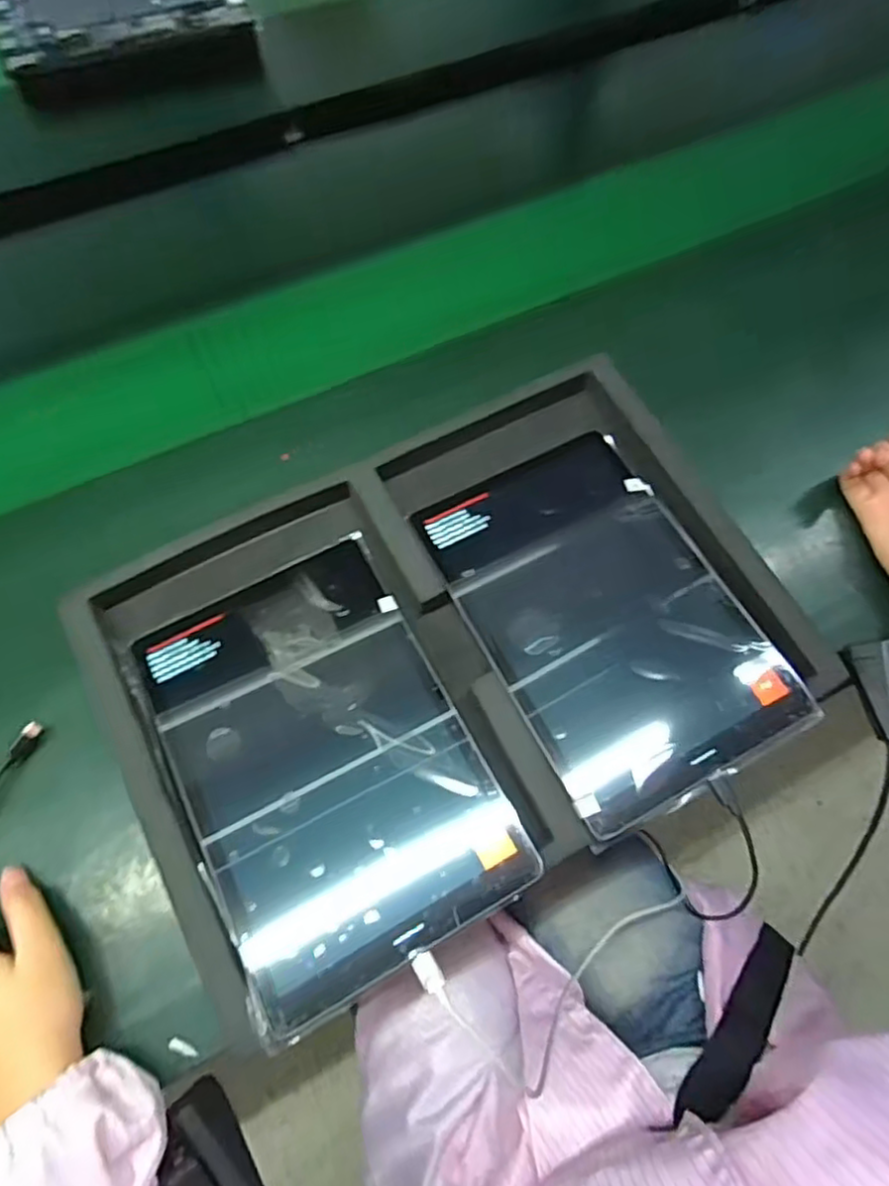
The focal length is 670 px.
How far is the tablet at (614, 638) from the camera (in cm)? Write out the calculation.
Edges: (526, 462), (709, 780)
Real span: about 24.8 cm
Span in the image = sqrt((709 - 526)^2 + (780 - 462)^2) = 367 px
Depth = focal length * real span / span in the image = 670 * 24.8 / 367 = 45.3 cm
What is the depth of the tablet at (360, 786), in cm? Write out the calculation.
Edges: (220, 599), (400, 967)
Real span: about 25.1 cm
Span in the image = sqrt((400 - 220)^2 + (967 - 599)^2) = 410 px
Depth = focal length * real span / span in the image = 670 * 25.1 / 410 = 41.0 cm
